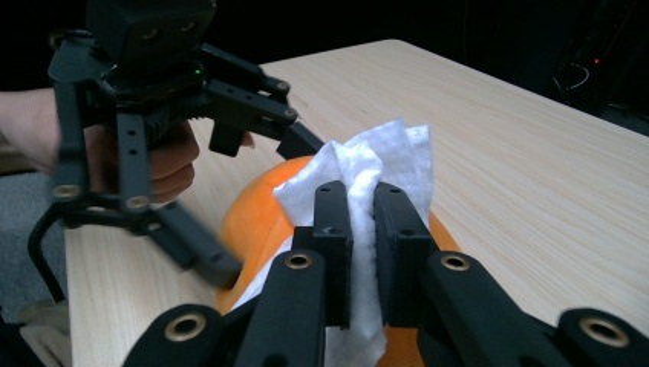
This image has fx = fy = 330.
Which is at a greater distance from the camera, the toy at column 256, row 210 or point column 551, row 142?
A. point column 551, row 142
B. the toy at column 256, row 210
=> A.
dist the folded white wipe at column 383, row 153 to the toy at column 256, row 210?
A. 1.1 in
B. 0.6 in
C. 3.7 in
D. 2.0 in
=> D.
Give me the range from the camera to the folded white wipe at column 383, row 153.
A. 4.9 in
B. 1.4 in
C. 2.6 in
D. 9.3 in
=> A.
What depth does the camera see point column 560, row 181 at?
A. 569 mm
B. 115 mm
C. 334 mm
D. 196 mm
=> C.
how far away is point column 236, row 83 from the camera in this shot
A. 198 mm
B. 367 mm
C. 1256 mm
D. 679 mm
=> A.
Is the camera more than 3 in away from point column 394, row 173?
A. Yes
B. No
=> A.
